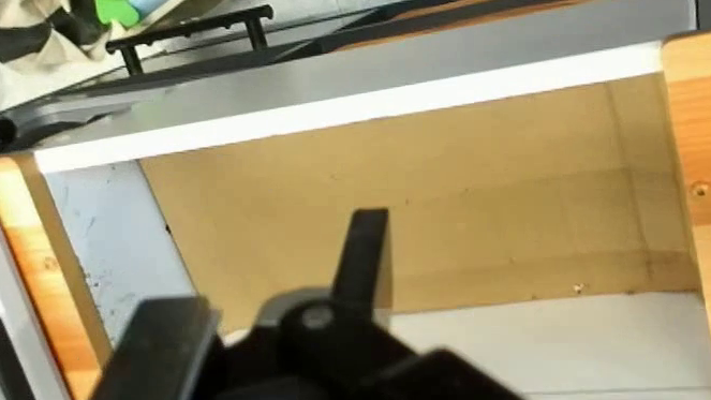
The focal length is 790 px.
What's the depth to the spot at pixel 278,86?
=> 475 millimeters.
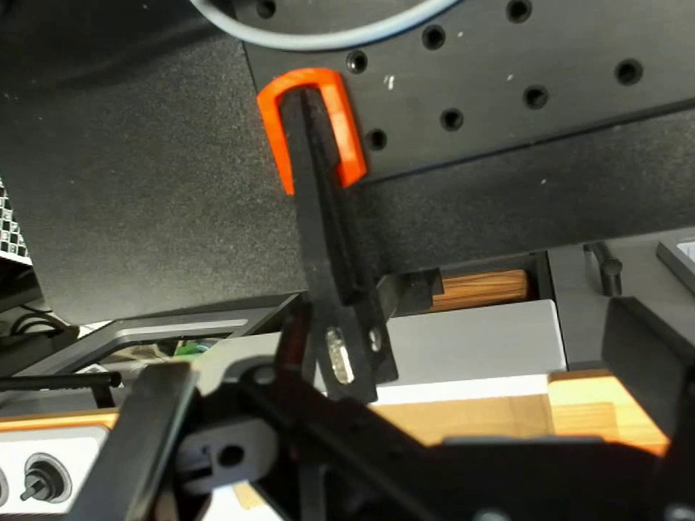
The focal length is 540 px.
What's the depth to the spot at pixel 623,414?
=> 321 millimeters.
